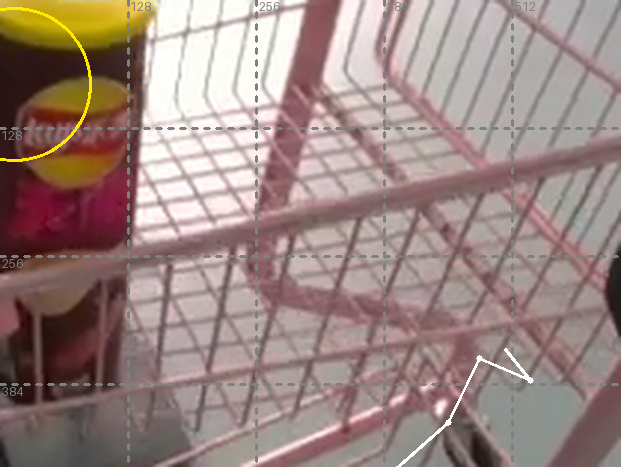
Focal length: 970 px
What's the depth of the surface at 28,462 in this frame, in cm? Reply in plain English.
Its depth is about 112.1 centimeters.
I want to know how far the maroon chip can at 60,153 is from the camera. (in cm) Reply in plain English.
It's roughly 37.6 centimeters from the lens.
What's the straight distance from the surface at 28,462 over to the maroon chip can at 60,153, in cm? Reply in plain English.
It comes to 84.2 centimeters.
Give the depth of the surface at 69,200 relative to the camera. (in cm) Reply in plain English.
It's about 39.2 centimeters away.
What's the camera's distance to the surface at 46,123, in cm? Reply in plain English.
Looks like 36.7 centimeters.
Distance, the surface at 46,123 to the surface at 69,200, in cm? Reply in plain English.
Straight line: 3.8 centimeters.
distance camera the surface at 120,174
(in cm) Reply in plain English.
40.2 centimeters.
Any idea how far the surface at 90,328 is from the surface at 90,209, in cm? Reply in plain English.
5.5 centimeters or so.
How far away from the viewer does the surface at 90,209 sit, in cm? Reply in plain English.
Roughly 40.0 centimeters from the viewpoint.
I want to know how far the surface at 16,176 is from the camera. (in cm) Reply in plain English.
38.1 centimeters, roughly.
